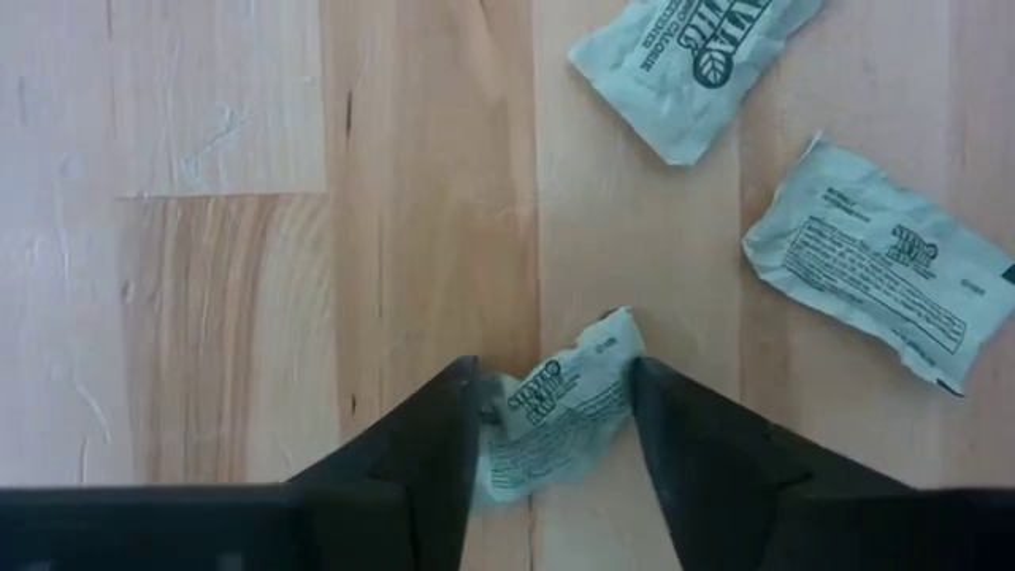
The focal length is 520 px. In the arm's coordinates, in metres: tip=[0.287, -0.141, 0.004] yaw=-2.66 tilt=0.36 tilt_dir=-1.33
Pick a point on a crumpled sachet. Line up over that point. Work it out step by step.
Crumpled sachet: pixel (549, 414)
Where the gripper would land: (559, 379)
Error right in the image: about -0.002 m
Error up in the image: about -0.007 m
Image right, in the arm's axes = (cos(yaw), sin(yaw)) = (cos(-2.66), sin(-2.66)) = (-0.886, -0.463)
Image up, in the arm's axes = (-sin(yaw), cos(yaw)) = (0.463, -0.886)
Move = error right * image right + error up * image up = -0.002 * (-0.886, -0.463) + (-0.007) * (0.463, -0.886) = (-0.001, 0.007) m
Target = tip + move = (0.287, -0.141) + (-0.001, 0.007) = (0.286, -0.134) m
Distance to move = sqrt((-0.001)^2 + 0.007^2) = 0.007 m
Lined up to begin with (within 0.02 m)? 0.007 < 0.02, so yes
